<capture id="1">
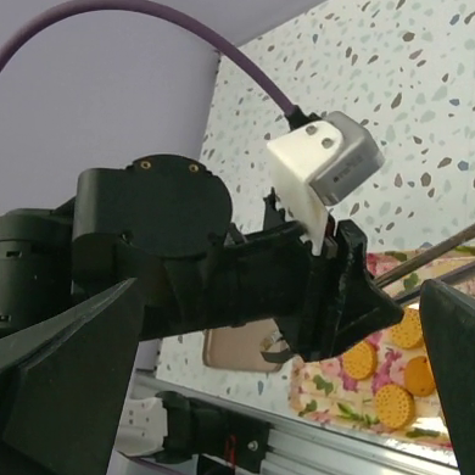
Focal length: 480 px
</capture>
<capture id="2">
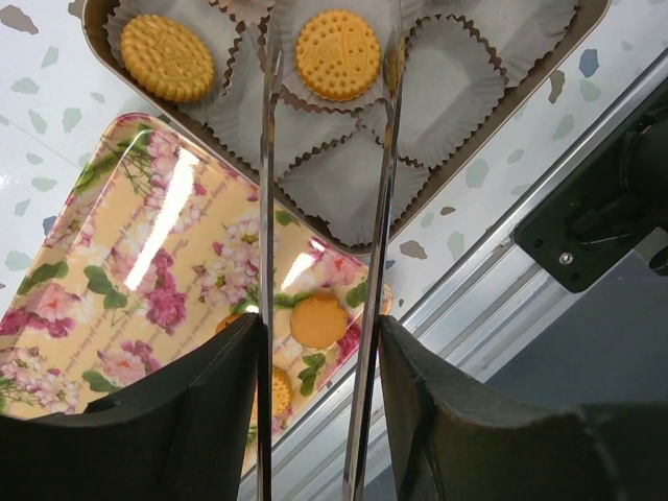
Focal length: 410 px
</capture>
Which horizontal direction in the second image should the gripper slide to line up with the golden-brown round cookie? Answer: left
